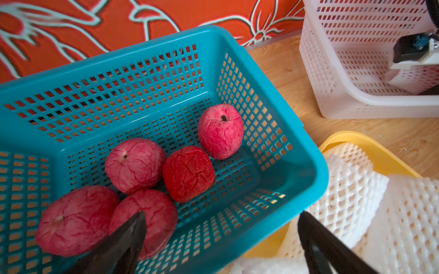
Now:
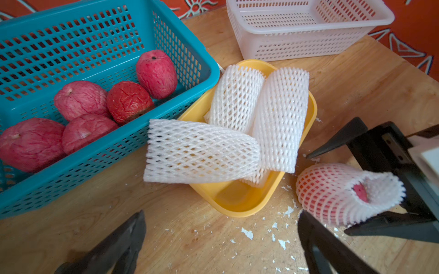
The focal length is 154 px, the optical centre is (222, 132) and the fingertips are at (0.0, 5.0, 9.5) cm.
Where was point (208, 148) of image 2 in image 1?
out of view
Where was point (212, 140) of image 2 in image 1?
out of view
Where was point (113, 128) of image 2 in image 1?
[172, 223]
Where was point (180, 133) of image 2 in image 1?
out of view
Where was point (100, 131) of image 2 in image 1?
[156, 230]
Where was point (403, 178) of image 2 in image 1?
out of view
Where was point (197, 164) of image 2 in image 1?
out of view
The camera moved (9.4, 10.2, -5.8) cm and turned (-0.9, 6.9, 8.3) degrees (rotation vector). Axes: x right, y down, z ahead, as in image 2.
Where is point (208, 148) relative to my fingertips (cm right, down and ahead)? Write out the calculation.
Same point in image 1: out of view, so can't triangulate
Depth by eye: about 17.6 cm
Right of the camera: about -1.5 cm
Down from the camera: about 1.7 cm
From the fingertips = (right, down, depth) - fingertips = (-1.5, 1.7, 17.6) - (0.0, 5.0, 9.5) = (-1.5, -3.3, 8.1) cm
Would closing now pinch that exact spot? no
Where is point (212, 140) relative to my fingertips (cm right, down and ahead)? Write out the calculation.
Same point in image 1: out of view, so can't triangulate
Depth by eye: about 18.0 cm
Right of the camera = (x - centre x) * depth / focal length = (212 - 222) * 18.0 / 154 = -1.2 cm
Down from the camera = (y - centre y) * depth / focal length = (140 - 132) * 18.0 / 154 = 0.9 cm
From the fingertips = (right, down, depth) - fingertips = (-1.2, 0.9, 18.0) - (0.0, 5.0, 9.5) = (-1.2, -4.1, 8.5) cm
Would closing now pinch that exact spot? no
